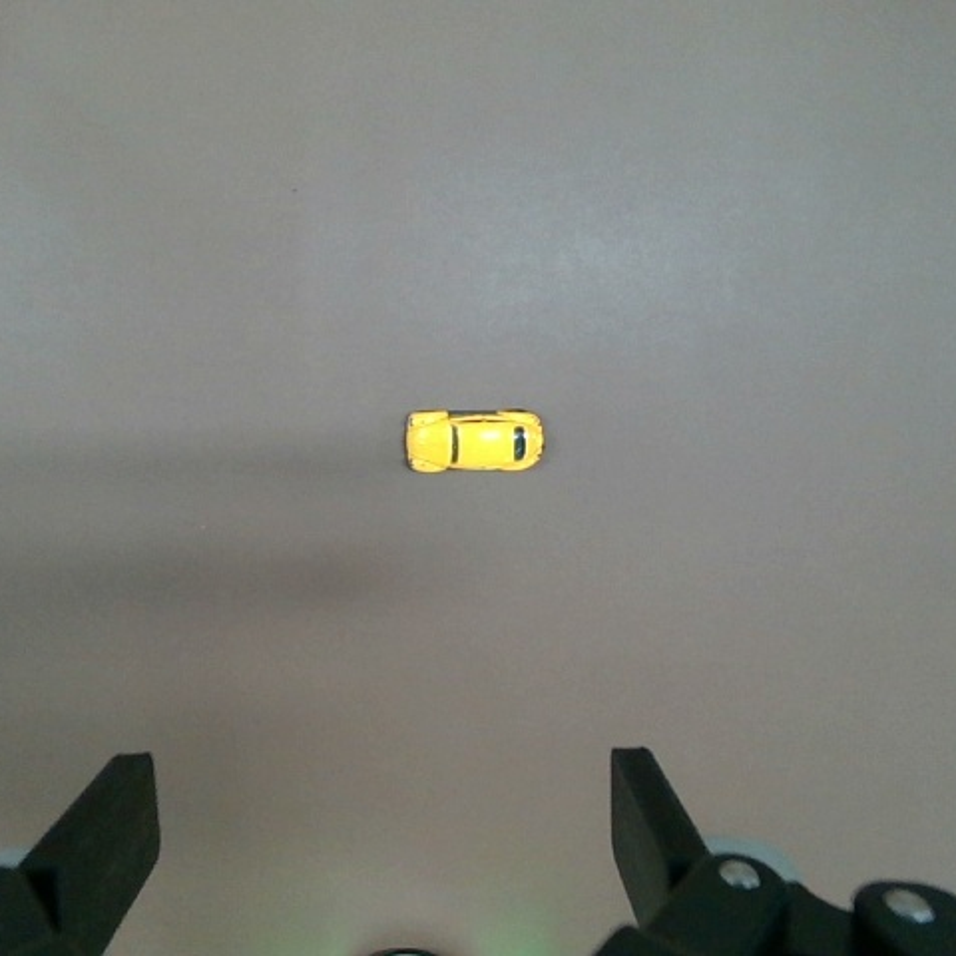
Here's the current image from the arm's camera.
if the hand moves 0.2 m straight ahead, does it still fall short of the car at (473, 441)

yes

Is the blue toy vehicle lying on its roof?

No, the toy vehicle is yellow and it is sitting upright.

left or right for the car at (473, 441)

My answer: right.

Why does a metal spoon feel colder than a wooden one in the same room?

Metal conducts heat away from your hand faster than wood does.

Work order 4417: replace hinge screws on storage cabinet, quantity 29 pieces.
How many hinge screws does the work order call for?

29 pieces

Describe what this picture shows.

A small yellow toy car sits on a plain grey surface, seen from above, with dark gripper fingers at the bottom corners.

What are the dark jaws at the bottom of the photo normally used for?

Gripping and picking up objects

